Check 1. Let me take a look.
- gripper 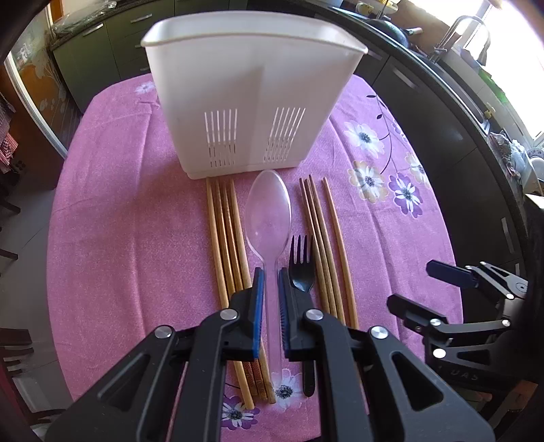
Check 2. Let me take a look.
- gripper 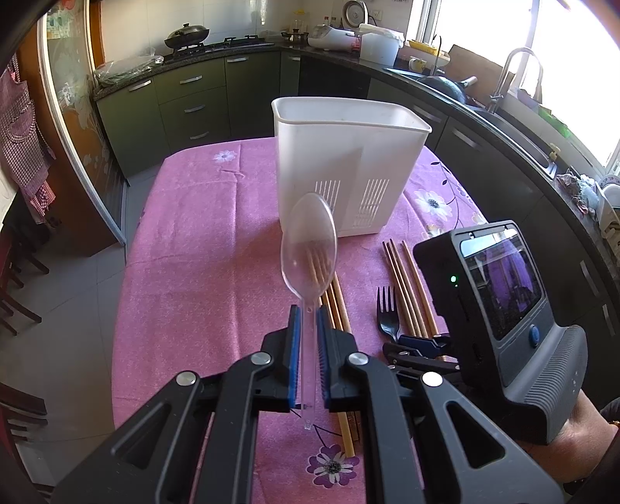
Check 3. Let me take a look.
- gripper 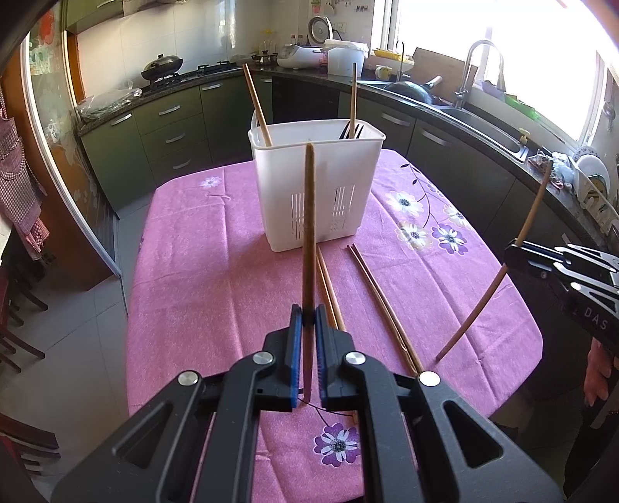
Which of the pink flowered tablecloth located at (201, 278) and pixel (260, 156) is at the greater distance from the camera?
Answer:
pink flowered tablecloth located at (201, 278)
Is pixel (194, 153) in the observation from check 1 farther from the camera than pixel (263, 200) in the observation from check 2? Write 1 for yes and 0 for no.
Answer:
0
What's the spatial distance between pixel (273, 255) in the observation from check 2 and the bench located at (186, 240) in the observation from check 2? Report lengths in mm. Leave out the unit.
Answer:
119
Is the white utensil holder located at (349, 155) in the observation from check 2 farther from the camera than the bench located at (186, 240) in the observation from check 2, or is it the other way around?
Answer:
bench
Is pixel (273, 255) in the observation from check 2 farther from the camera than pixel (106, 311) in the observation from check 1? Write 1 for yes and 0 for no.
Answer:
1
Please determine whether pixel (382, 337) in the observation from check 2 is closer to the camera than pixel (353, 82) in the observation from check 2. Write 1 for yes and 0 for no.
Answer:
1
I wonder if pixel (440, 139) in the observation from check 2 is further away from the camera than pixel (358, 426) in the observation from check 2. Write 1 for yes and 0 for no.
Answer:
1
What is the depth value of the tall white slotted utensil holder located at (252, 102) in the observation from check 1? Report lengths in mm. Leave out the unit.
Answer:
129
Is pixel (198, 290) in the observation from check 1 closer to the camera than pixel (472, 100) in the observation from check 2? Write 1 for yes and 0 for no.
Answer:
1
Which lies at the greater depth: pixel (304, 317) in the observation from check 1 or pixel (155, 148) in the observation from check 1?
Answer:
pixel (155, 148) in the observation from check 1
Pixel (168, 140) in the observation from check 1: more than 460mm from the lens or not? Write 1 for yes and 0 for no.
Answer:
0
